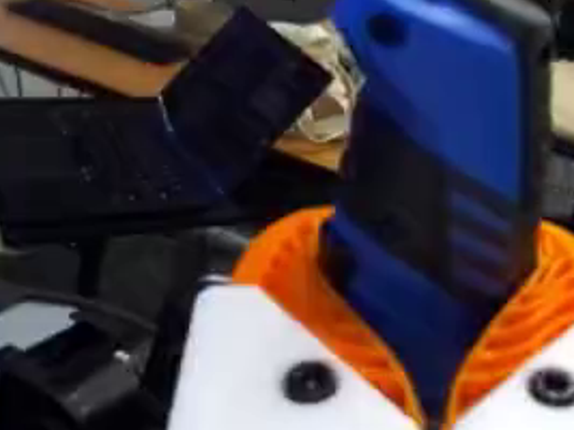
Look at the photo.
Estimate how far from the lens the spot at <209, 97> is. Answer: 1.100 m.
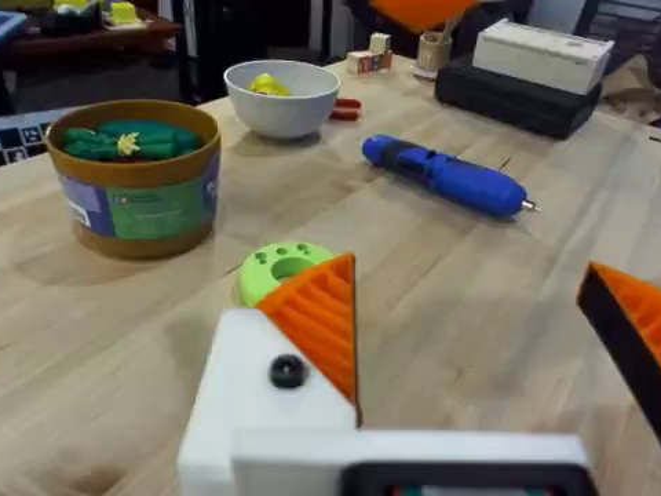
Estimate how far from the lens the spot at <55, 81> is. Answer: 3.191 m.
